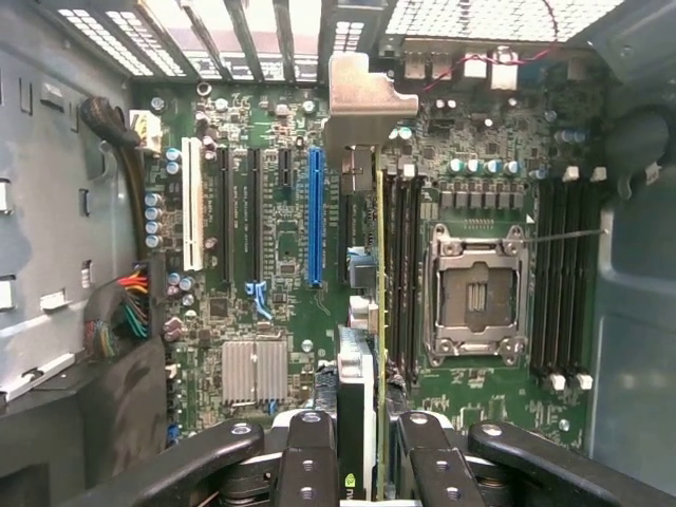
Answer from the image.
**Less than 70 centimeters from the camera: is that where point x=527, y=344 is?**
Yes.

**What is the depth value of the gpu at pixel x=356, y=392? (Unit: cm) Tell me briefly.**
I'd say 12.4 centimeters.

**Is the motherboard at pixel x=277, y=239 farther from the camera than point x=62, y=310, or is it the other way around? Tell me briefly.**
It's the motherboard at pixel x=277, y=239.

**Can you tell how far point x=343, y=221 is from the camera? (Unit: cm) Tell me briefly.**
Roughly 28.6 centimeters.

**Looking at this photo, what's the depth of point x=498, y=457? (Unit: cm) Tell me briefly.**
I'd say 9.3 centimeters.

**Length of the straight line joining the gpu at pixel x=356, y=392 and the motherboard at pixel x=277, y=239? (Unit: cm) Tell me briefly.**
They're about 17.8 centimeters apart.

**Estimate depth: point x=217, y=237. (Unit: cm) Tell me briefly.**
Its depth is about 28.3 centimeters.

